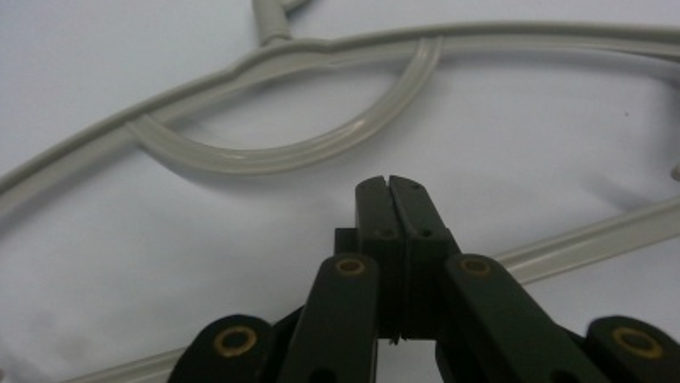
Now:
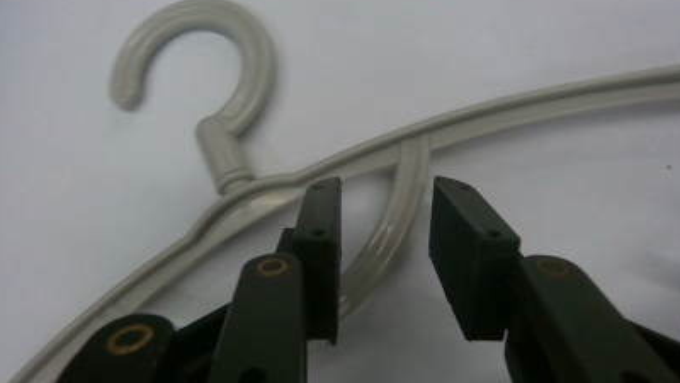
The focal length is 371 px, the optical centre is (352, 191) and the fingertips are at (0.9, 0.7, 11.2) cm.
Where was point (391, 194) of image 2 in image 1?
[392, 88]
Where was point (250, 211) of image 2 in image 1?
[283, 66]
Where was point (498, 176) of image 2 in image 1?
[488, 91]
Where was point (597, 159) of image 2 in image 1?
[571, 96]
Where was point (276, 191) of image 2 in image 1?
[310, 54]
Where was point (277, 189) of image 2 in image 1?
[312, 53]
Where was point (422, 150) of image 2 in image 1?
[434, 51]
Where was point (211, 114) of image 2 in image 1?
out of view
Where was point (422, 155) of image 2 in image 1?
[433, 57]
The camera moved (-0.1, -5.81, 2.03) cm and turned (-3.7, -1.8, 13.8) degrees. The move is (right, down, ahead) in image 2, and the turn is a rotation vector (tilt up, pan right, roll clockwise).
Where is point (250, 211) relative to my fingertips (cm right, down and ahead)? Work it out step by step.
In image 1: (283, 66)
Lens distortion: small
Without the rotation = (283, 66) rotated by (3.7, 1.8, -13.8) degrees = (262, 59)
Disparity in y = 59 − 211 = -152 px
Pixels from centre = 59 − 191 = -132 px
Depth = (focal length × move down − pixels from centre × move ahead) / disparity = (371 × (-5.81) − (-132) × 2.03) / (-152) = (-2155.51 − (-267.96)) / (-152) = -1887.55 / (-152) = 12.4 cm
Right of the camera = (x − centre x) × depth / focal length = (250 − 352) × 12.4 / 371 = -3.4 cm
Down from the camera = (y − centre y) × depth / focal length = (211 − 191) × 12.4 / 371 = 0.7 cm
Offset = (right, down, depth) − fingertips = (-3.4, 0.7, 12.4) − (0.9, 0.7, 11.2) = (-4.3, 0.0, 1.2) cm
Would the fingertips close on that exact spot? maybe
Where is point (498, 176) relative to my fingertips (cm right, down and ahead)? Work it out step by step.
In image 1: (488, 91)
Lens distortion: small
Without the rotation = (488, 91) rotated by (3.7, 1.8, -13.8) degrees = (473, 31)
Disparity in y = 31 − 176 = -145 px
Pixels from centre = 31 − 191 = -160 px
Depth = (focal length × move down − pixels from centre × move ahead) / disparity = (371 × (-5.81) − (-160) × 2.03) / (-145) = (-2155.51 − (-324.8)) / (-145) = -1830.71 / (-145) = 12.6 cm
Right of the camera = (x − centre x) × depth / focal length = (498 − 352) × 12.6 / 371 = 5.0 cm
Down from the camera = (y − centre y) × depth / focal length = (176 − 191) × 12.6 / 371 = -0.5 cm
Offset = (right, down, depth) − fingertips = (5.0, -0.5, 12.6) − (0.9, 0.7, 11.2) = (4.1, -1.2, 1.4) cm
Would the fingertips close on that exact spot? no
